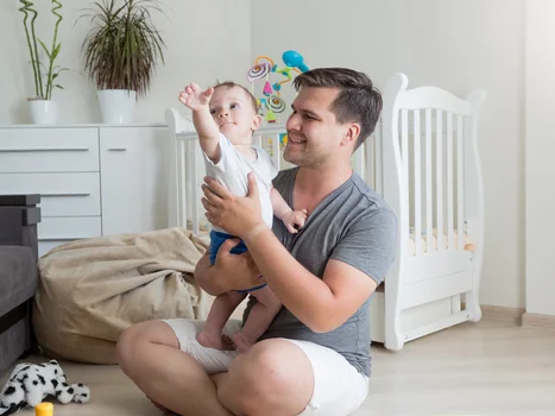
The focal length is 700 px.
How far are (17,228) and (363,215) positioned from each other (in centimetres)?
128

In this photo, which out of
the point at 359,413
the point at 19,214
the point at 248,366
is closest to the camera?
the point at 248,366

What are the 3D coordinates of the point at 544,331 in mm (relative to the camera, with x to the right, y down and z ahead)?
(1002, 461, 2653)

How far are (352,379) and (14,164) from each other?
243 cm

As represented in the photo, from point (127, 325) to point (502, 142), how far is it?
1.71m

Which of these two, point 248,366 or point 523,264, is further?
point 523,264

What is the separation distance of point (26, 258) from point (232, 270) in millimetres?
995

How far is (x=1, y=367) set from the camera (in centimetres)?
195

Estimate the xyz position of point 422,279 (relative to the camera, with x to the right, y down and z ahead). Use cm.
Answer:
(52, 26, 252)

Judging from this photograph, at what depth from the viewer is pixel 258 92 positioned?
148 inches

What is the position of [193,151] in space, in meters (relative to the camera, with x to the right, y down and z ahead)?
(-0.38, -0.25, 3.16)

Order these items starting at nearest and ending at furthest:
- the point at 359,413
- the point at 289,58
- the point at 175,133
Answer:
the point at 359,413 < the point at 289,58 < the point at 175,133

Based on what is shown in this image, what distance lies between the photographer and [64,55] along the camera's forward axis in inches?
151

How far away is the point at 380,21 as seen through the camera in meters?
3.25

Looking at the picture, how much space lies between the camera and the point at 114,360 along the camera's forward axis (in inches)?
85.0

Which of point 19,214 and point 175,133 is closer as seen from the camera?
point 19,214

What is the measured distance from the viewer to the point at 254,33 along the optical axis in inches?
153

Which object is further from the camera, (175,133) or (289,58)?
(175,133)

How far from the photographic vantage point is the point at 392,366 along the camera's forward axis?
2.17 metres

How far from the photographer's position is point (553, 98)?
267cm

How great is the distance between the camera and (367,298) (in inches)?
57.6

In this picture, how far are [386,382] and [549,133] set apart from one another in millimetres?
1261

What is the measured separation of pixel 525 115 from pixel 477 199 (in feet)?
1.22
